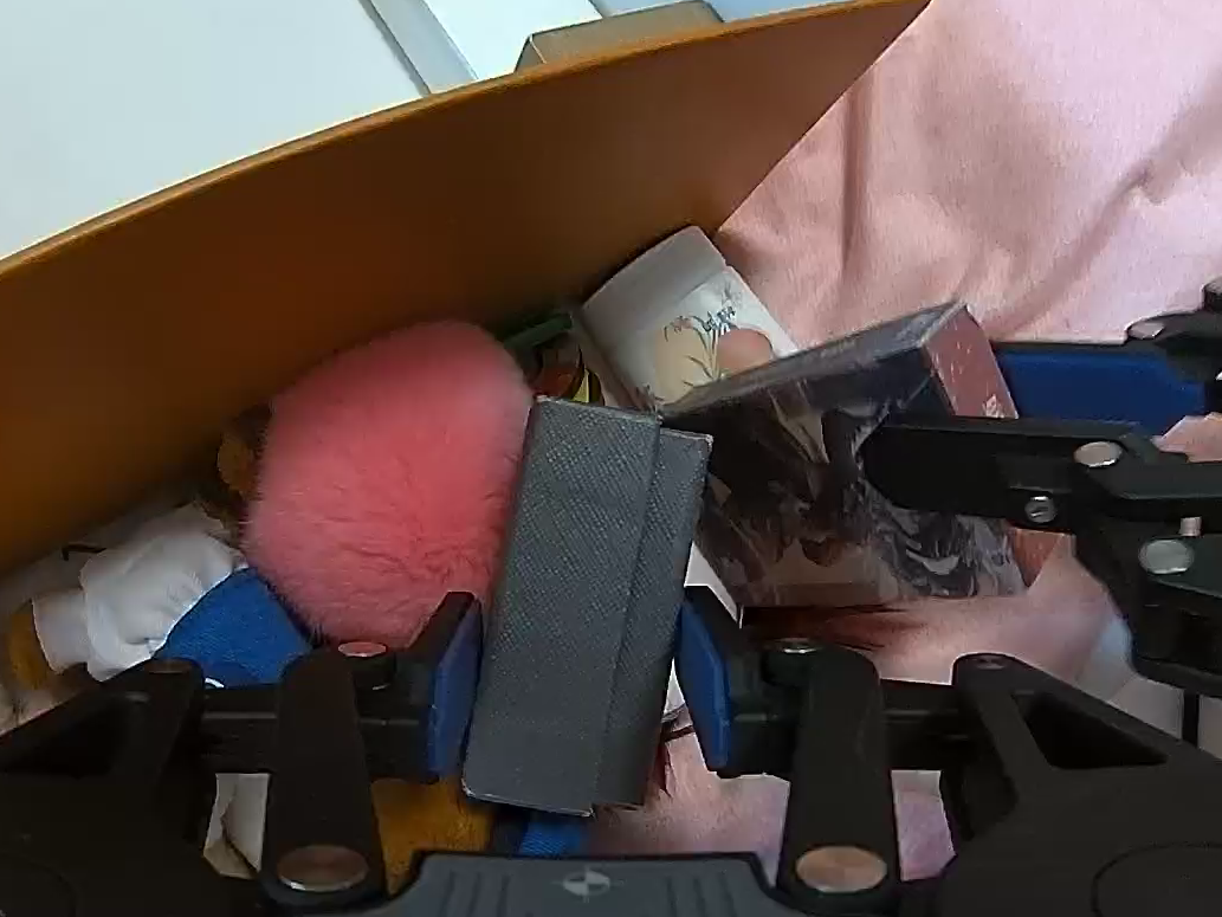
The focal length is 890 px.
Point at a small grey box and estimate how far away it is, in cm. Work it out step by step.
Position in the image: (581, 606)
Edges: (548, 812), (619, 408)
Size in the image = √((619 - 548)² + (812 - 408)²) = 410 px
Actual size ≈ 6.9 cm
Distance from the camera = focal length × actual size / size in the image = 890 × 6.9 / 410 = 15.0 cm
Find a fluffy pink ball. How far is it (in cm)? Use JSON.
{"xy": [380, 476], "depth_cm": 17.0}
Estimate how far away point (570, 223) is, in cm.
18.7
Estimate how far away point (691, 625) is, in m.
0.131
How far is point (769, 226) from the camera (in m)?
0.265
